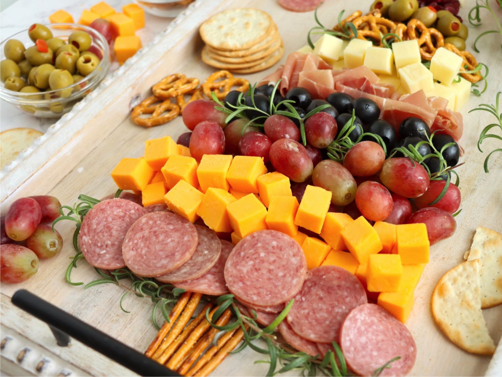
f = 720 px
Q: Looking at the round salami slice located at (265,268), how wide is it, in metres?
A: 0.043 metres
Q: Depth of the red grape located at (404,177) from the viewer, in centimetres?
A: 40.3 centimetres
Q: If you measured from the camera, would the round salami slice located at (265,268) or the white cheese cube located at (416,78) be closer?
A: the round salami slice
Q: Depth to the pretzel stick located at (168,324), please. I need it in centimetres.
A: 38.3 centimetres
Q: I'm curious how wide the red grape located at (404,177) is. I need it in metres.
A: 0.020 metres
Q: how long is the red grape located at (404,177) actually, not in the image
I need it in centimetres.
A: 2.8 centimetres
